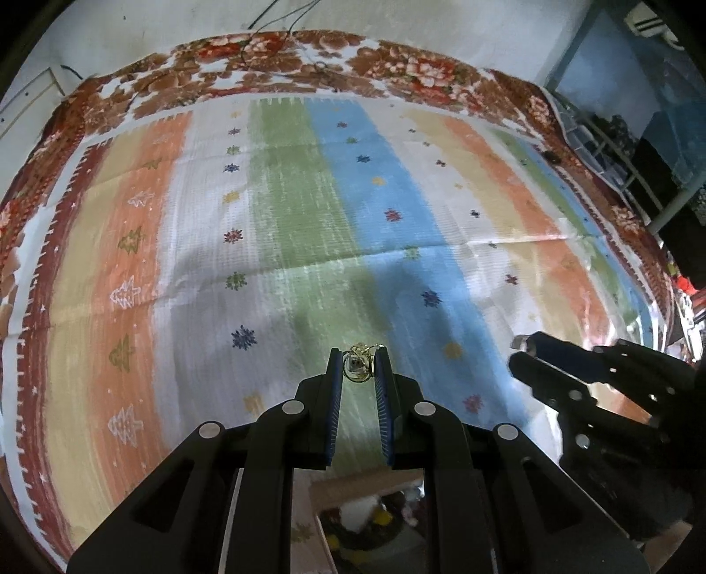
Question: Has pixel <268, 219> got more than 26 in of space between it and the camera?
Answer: nope

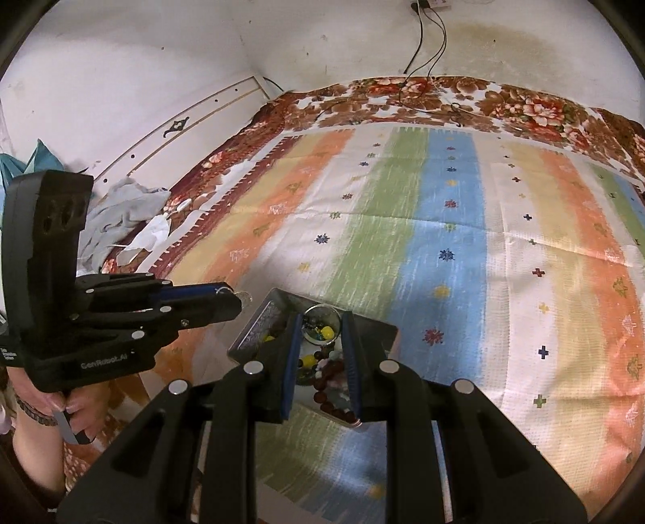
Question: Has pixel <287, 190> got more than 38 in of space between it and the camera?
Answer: nope

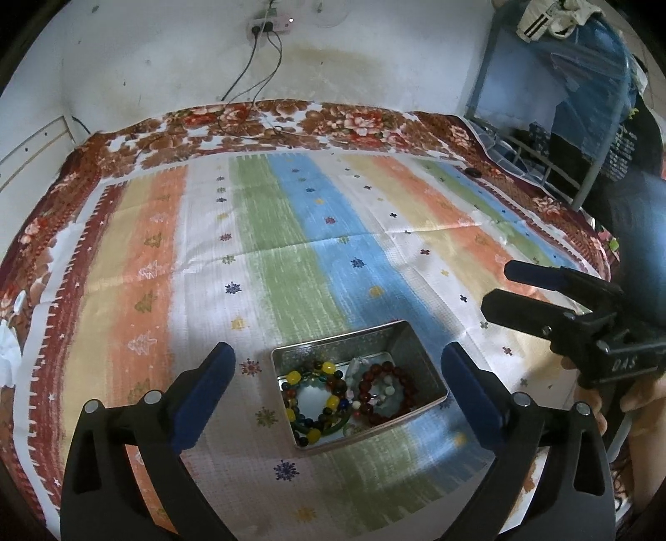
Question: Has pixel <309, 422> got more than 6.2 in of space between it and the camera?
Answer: yep

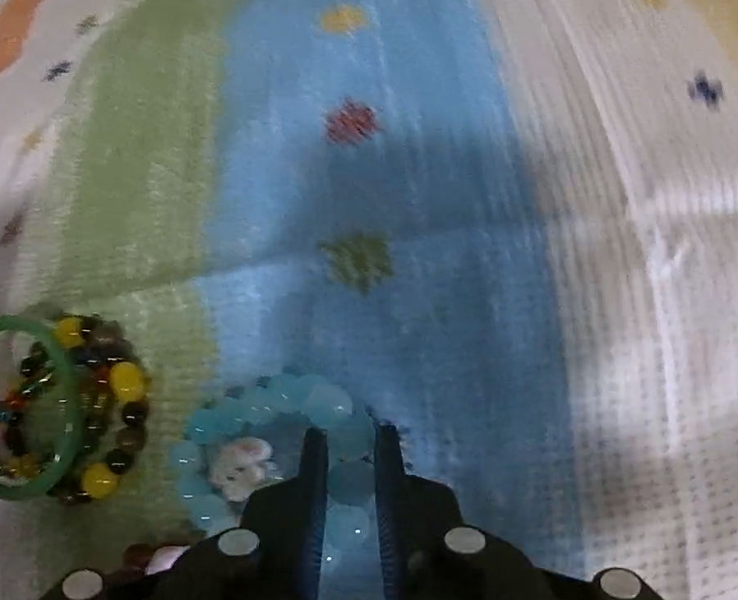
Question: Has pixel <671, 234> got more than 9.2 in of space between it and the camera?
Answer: nope

